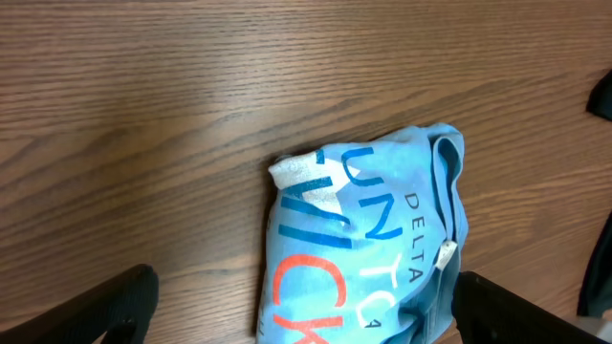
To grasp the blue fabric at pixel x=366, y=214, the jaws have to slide right.
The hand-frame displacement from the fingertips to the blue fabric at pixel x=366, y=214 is 1.7 inches to the right, 2.1 inches down and 4.5 inches forward.
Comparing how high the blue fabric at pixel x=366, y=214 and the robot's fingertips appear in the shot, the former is higher.
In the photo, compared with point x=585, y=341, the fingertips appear higher.
